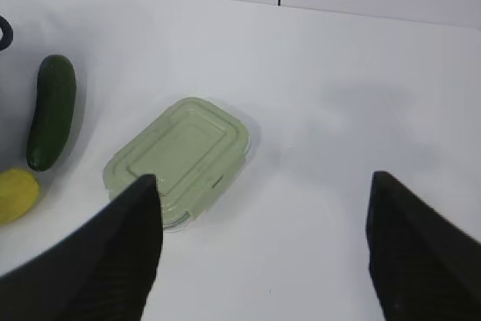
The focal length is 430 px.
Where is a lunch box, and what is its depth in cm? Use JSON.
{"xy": [180, 157], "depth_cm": 43.1}
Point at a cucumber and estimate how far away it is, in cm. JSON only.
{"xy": [51, 111], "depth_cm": 49.3}
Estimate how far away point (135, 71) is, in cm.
58.3
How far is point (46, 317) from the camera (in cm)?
6.1
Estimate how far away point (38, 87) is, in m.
0.520
